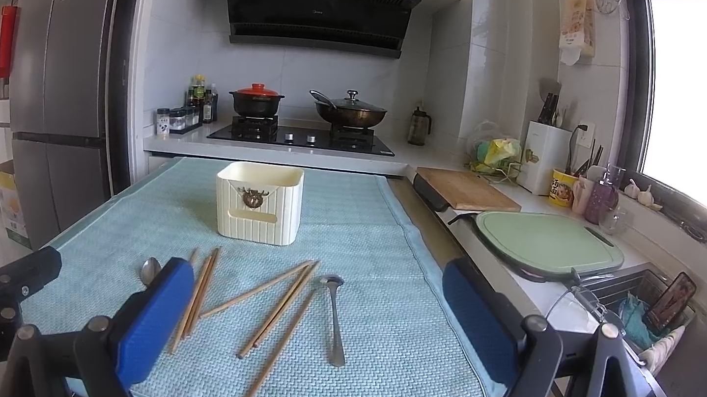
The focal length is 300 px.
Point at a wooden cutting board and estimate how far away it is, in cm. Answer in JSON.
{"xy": [467, 192], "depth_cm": 75.1}
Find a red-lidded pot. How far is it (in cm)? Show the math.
Pixel: (254, 101)
Endpoints: (233, 100), (279, 100)
Size in pixels = 279 − 233 = 46 px
Real size ≈ 20.8 cm
Depth = focal length × real size ÷ size in pixels = 300 × 20.8 ÷ 46 = 135.7 cm
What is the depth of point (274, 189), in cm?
54.9
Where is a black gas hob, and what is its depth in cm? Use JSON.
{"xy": [249, 130], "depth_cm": 129.8}
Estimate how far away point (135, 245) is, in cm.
50.2
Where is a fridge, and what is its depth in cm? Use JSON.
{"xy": [80, 178], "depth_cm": 106.0}
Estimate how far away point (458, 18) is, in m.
1.129
